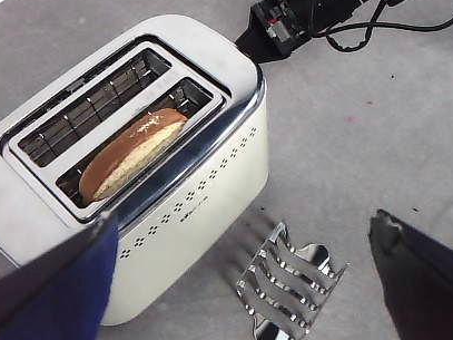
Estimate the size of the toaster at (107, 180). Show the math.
Physical size: about 24.0 cm
Edge pixels: (20, 264), (239, 53)
Size in the image = sqrt((239 - 20)^2 + (264 - 53)^2) = 304 px
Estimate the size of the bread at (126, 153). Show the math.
Physical size: about 10.1 cm
Edge pixels: (81, 194), (175, 110)
Size in the image = sqrt((175 - 81)^2 + (194 - 110)^2) = 126 px
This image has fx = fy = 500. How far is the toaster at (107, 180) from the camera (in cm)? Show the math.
Distance = focal length * physical size / size in the image = 500 * 24.0 / 304 = 39.5 cm
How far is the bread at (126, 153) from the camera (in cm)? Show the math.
Distance = focal length * physical size / size in the image = 500 * 10.1 / 126 = 40.1 cm
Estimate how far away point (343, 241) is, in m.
0.534
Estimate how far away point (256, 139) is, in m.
0.459
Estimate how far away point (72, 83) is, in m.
0.442
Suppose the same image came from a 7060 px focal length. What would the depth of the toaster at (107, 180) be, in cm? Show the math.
Distance = focal length * physical size / size in the image = 7060 * 24.0 / 304 = 557.4 cm
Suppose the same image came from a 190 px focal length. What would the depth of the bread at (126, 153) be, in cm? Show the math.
Distance = focal length * physical size / size in the image = 190 * 10.1 / 126 = 15.2 cm
